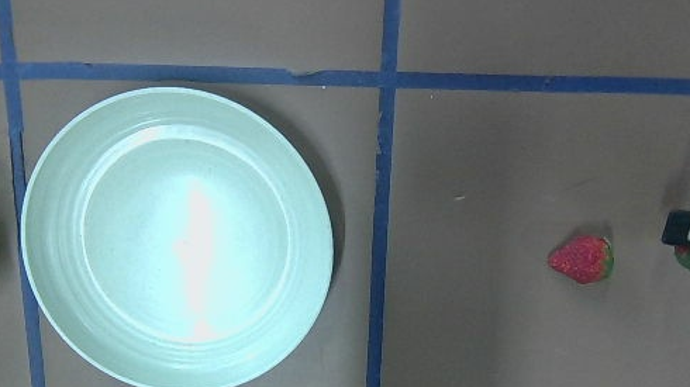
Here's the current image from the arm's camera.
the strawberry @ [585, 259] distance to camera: 16 inches
